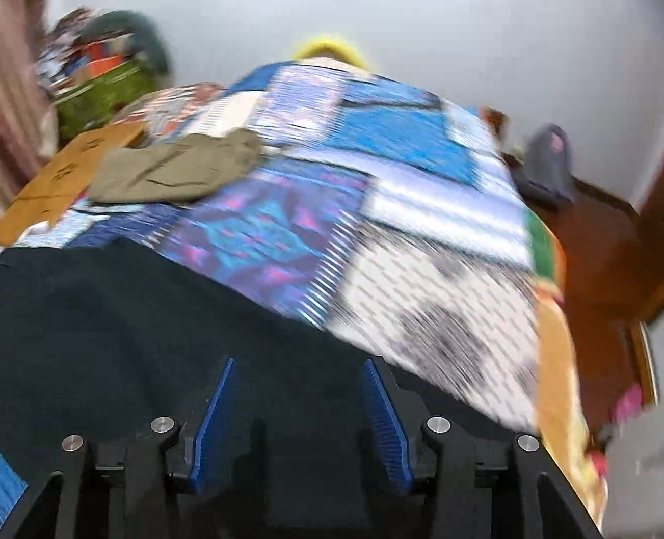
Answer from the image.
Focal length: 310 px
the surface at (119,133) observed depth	71.7 centimetres.
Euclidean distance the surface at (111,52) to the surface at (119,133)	97.6 centimetres.
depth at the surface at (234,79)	143.3 centimetres.
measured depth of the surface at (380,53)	125.7 centimetres.
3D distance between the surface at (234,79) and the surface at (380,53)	78.1 centimetres.
